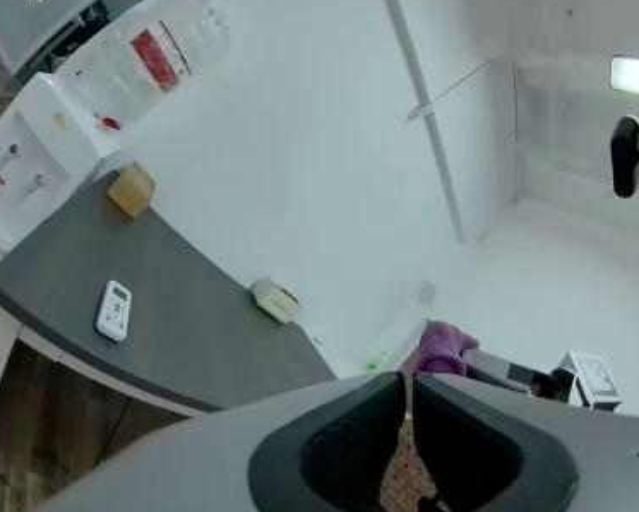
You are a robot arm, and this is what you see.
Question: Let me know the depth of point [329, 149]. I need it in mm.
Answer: 1185 millimeters

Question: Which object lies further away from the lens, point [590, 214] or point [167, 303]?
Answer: Point [590, 214]

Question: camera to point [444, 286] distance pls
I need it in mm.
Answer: 2017 millimeters

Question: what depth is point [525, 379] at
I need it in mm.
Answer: 179 millimeters

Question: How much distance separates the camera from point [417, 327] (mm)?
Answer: 1954 millimeters

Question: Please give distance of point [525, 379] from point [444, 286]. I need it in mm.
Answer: 2038 millimeters

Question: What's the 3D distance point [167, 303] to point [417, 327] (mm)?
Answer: 1827 millimeters

